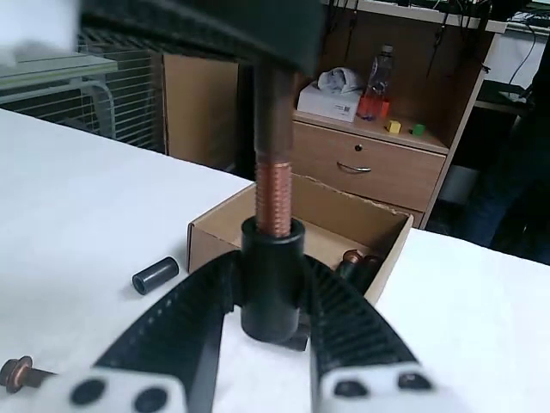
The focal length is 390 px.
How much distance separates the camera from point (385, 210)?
0.39 metres

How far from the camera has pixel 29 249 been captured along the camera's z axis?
0.33m

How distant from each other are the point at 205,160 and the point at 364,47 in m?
0.68

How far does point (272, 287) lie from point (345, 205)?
29.4 centimetres

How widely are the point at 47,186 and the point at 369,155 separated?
91.3cm

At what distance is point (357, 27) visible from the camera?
1.24 meters

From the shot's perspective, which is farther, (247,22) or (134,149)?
(134,149)

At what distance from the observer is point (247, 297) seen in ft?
0.42

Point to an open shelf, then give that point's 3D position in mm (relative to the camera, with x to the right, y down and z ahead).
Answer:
(430,142), at (422, -185, 1114)

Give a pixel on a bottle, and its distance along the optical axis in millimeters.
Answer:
(382,82), 1204 millimeters

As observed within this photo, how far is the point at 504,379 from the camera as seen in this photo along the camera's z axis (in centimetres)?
28.3

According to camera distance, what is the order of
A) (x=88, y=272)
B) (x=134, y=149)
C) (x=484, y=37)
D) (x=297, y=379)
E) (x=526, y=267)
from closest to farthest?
(x=297, y=379), (x=88, y=272), (x=526, y=267), (x=134, y=149), (x=484, y=37)

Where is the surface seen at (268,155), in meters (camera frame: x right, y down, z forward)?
(-0.004, -0.015, 0.112)

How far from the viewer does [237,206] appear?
0.37m

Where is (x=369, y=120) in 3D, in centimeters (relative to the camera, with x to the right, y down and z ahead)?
(28.2, -28.1, 125.6)

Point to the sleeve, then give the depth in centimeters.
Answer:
[272, 297], 12.4 centimeters

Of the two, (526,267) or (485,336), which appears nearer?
(485,336)

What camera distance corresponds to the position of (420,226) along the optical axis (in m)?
1.21

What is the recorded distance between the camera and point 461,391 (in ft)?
0.88

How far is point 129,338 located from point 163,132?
119.2 cm
